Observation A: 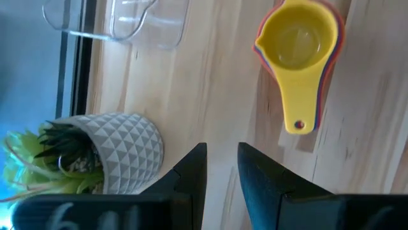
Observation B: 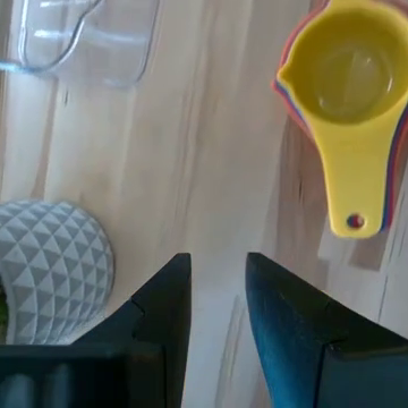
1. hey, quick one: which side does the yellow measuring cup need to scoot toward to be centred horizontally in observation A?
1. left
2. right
1
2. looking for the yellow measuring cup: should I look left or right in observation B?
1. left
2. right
2
